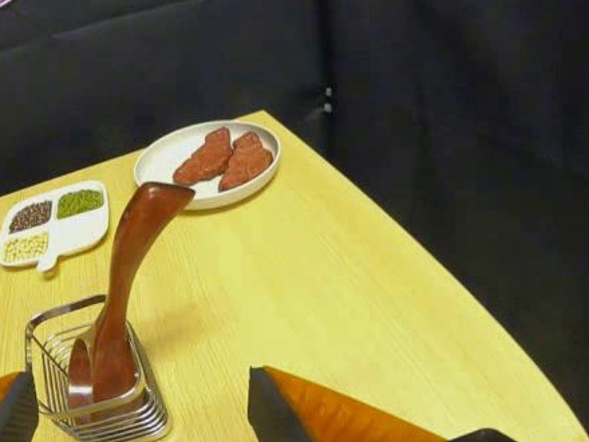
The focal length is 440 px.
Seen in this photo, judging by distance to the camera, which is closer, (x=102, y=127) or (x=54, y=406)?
(x=54, y=406)

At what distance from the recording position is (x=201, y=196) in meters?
0.518

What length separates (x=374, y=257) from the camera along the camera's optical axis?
0.427 meters

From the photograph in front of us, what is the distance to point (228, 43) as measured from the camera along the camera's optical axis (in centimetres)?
74.9

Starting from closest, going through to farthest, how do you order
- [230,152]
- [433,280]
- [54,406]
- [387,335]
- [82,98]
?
[54,406] → [387,335] → [433,280] → [230,152] → [82,98]

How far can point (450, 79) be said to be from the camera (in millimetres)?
669

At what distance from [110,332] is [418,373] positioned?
0.238m

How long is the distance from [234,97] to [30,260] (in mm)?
550

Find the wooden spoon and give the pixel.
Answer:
[125,288]

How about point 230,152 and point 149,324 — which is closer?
point 149,324

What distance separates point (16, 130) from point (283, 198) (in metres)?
0.502

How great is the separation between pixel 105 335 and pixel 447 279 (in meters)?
0.307

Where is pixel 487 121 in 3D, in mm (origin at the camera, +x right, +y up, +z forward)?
(337, 169, 648)

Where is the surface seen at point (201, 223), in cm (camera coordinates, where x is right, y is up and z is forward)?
(-10.7, -0.3, 49.0)

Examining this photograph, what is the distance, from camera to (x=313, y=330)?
36.2 centimetres

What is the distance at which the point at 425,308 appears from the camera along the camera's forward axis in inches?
14.58

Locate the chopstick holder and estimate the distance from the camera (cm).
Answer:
[101, 393], 22.7 cm

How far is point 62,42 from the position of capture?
1.911 feet

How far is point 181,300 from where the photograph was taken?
0.396m
